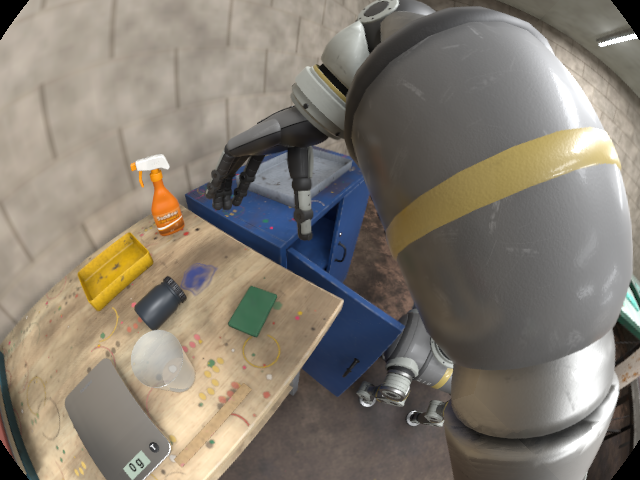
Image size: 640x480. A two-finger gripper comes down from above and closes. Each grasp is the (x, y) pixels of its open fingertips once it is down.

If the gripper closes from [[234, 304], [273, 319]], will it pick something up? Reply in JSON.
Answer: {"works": true}

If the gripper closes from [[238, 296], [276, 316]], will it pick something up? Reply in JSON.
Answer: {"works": true}

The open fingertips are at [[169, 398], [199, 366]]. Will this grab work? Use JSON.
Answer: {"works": true}

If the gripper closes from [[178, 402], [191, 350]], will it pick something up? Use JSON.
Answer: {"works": true}

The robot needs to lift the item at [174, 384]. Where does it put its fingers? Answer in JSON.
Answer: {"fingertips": [[168, 399], [198, 357]]}

